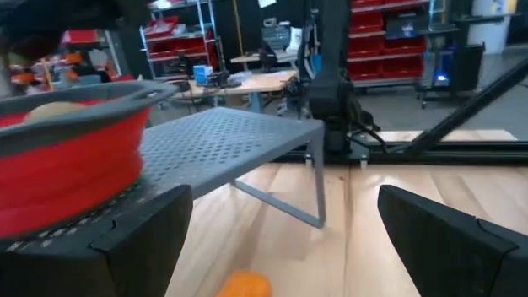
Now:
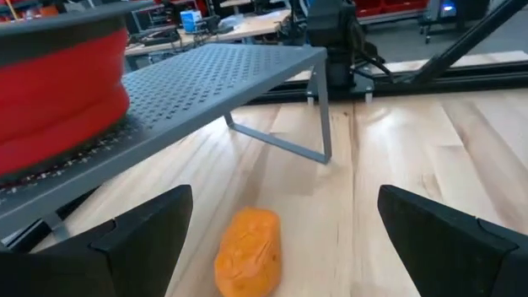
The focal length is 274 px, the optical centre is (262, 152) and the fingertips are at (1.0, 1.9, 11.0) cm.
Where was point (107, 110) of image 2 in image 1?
[123, 174]
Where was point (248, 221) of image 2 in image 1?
[240, 286]
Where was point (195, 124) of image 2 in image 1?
[200, 191]
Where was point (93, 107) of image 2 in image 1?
[112, 172]
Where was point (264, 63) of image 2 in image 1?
[267, 134]
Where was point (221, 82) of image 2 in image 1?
[227, 150]
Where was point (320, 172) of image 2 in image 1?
[314, 236]
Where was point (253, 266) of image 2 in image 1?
out of view
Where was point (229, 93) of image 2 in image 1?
[234, 163]
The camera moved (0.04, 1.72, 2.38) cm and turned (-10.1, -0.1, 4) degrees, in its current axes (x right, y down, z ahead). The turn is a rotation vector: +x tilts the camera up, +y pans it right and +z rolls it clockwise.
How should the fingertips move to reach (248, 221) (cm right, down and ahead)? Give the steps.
In image 1: (240, 286)
Lens distortion: small, but the point shifts too little to triangulate reliably
Estimated depth ≈ 25.0 cm
Right of the camera = (x - centre x) × depth / focal length = (248 - 262) × 25.0 / 274 = -1.3 cm
Down from the camera = (y - centre y) × depth / focal length = (221 - 152) × 25.0 / 274 = 6.3 cm
Offset = (right, down, depth) - fingertips = (-1.3, 6.3, 25.0) - (1.0, 1.9, 11.0) = (-2.3, 4.4, 14.0) cm
Would closing now pinch that exact spot? no
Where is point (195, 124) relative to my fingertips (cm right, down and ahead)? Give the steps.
In image 1: (200, 191)
Lens distortion: small
Corrected for the turn = (200, 191) rotated by (10.1, 0.1, -4) degrees = (202, 147)
Disparity in y = 147 - 124 = 23 px
Pixels from centre = 147 - 152 = -5 px
Depth = (focal length × move down - pixels from centre × move ahead) / disparity = (274 × 1.72 - (-5) × 2.38) / 23 = (471.28 - (-11.9)) / 23 = 483.18 / 23 = 21.0 cm
Right of the camera = (x - centre x) × depth / focal length = (195 - 262) × 21.0 / 274 = -5.1 cm
Down from the camera = (y - centre y) × depth / focal length = (124 - 152) × 21.0 / 274 = -2.1 cm
Offset = (right, down, depth) - fingertips = (-5.1, -2.1, 21.0) - (1.0, 1.9, 11.0) = (-6.1, -4.0, 10.0) cm
Would closing now pinch that exact spot? no
